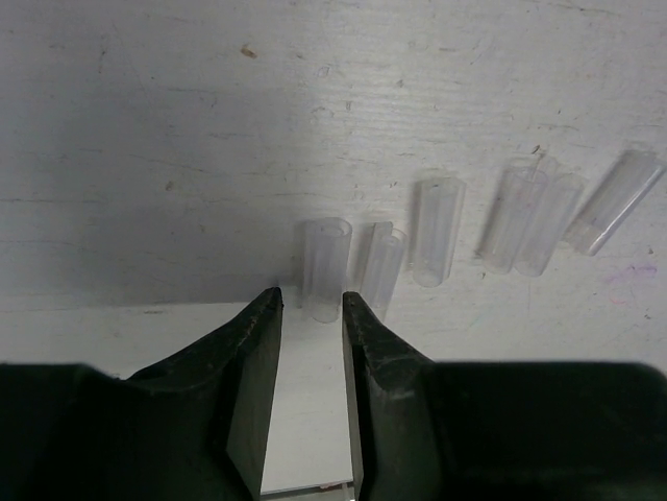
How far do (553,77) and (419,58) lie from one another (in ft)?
0.141

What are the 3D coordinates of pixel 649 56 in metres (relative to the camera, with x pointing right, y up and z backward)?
(0.095, 0.058, -0.119)

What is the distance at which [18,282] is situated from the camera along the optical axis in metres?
0.127

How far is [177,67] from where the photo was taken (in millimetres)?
97

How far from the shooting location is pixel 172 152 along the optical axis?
4.34 inches

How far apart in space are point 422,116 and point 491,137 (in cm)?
2.5

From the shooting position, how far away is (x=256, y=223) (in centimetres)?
13.0

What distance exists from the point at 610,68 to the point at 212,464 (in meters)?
0.145

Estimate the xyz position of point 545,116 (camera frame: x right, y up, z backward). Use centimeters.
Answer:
(6.8, 4.2, -12.5)

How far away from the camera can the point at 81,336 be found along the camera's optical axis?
147 mm

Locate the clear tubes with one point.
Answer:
[438,230]

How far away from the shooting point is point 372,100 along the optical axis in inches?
4.39

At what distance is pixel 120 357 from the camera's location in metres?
0.158

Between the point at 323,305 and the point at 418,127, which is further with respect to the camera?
the point at 323,305

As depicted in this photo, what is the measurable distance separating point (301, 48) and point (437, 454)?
9.5 centimetres

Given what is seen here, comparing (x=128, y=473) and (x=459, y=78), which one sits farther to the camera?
(x=459, y=78)

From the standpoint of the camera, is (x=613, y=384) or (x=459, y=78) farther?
(x=459, y=78)

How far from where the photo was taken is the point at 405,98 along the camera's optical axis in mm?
113
